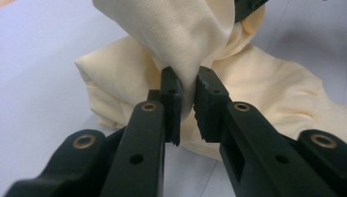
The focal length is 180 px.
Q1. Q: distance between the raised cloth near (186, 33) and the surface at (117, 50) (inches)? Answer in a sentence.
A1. As the crow flies, the raised cloth near (186, 33) to the surface at (117, 50) is 2.3 inches.

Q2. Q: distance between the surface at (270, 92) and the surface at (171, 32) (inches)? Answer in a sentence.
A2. As the crow flies, the surface at (270, 92) to the surface at (171, 32) is 4.9 inches.

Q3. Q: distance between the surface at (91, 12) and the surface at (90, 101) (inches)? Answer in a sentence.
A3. As the crow flies, the surface at (91, 12) to the surface at (90, 101) is 5.8 inches.

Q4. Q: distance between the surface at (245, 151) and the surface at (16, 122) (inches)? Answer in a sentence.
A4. As the crow flies, the surface at (245, 151) to the surface at (16, 122) is 7.2 inches.

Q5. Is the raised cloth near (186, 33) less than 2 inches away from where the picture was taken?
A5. nope

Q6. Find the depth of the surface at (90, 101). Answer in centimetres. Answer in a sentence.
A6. The surface at (90, 101) appears at a camera distance of 14.0 centimetres.

